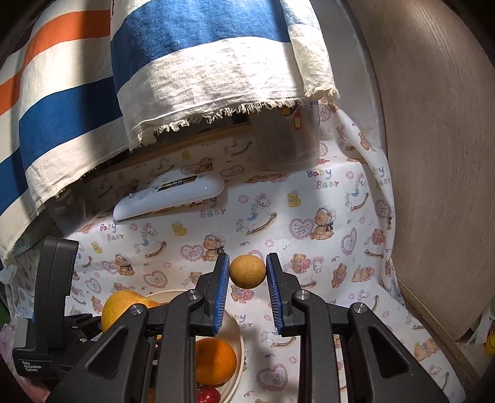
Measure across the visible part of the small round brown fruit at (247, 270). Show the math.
Actual span ~ 2.3 cm
Edges: (247, 254), (247, 288)
Apparent span = 288 - 254 = 34 px
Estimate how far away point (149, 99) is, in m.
0.103
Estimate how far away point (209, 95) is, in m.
0.106
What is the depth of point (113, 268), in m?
0.210
